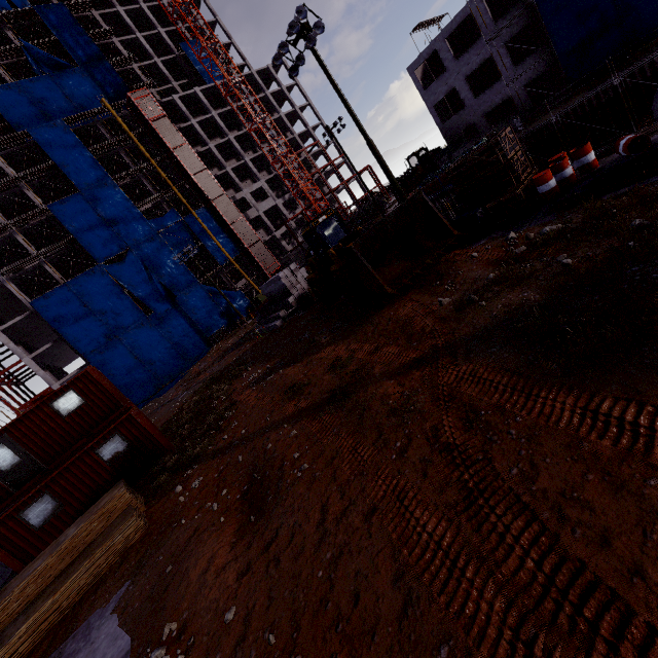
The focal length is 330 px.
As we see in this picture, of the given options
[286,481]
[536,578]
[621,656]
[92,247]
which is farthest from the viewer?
[92,247]

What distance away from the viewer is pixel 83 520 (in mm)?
10016

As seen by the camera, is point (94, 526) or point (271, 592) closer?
point (271, 592)

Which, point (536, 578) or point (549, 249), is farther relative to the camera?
point (549, 249)

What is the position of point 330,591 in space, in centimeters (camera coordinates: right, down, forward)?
(2, 356, 446)

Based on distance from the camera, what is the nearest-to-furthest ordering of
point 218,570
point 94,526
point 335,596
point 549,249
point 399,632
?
point 399,632
point 335,596
point 218,570
point 549,249
point 94,526

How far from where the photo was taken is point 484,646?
303 centimetres

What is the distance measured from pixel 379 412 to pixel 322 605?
3463 millimetres

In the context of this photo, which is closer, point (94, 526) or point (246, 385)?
point (94, 526)

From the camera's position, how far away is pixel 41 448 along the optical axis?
14305 mm

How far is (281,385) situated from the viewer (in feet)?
41.9

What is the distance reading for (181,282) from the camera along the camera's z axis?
44031 mm

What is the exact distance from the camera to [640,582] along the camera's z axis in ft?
9.04

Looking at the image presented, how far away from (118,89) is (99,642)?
62262 millimetres

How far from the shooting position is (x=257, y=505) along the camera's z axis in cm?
750

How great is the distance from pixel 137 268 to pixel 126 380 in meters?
13.9

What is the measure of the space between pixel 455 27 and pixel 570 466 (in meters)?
41.6

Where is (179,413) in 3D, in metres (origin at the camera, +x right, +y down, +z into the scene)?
(-9.37, 5.31, 20.61)

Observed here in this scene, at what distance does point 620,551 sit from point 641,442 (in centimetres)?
123

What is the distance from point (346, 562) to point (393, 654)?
126 cm

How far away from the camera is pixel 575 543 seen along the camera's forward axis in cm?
324

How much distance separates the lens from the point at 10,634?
7.75 metres

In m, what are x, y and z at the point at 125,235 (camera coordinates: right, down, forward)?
(-25.46, -11.67, 41.25)
